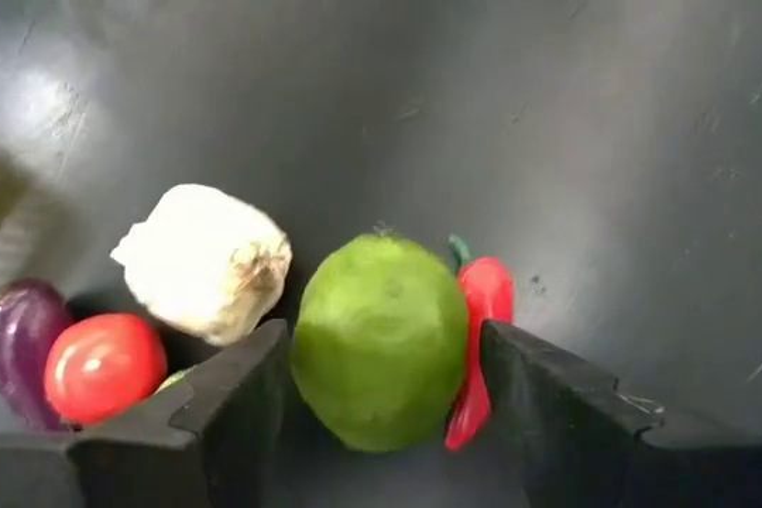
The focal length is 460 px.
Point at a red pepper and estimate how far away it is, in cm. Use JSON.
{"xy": [486, 280], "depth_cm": 12.8}
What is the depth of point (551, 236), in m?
0.142
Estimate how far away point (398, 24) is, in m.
0.164
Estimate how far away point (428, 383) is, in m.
0.107
